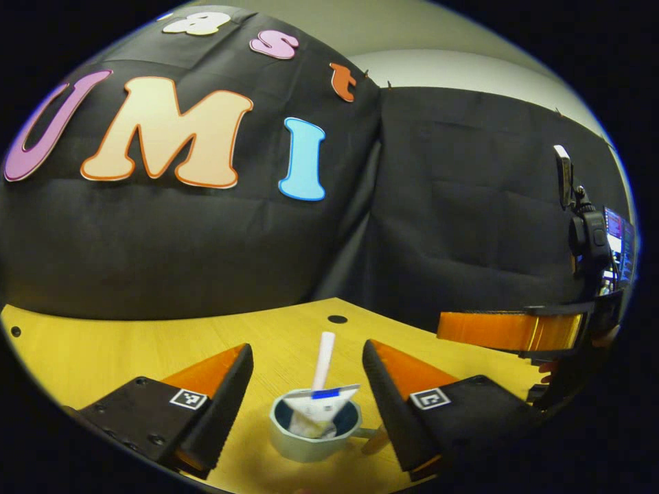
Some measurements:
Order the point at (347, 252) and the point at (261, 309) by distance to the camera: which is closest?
point at (261, 309)
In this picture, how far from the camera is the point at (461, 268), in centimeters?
65.5
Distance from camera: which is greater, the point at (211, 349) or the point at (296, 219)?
point at (296, 219)
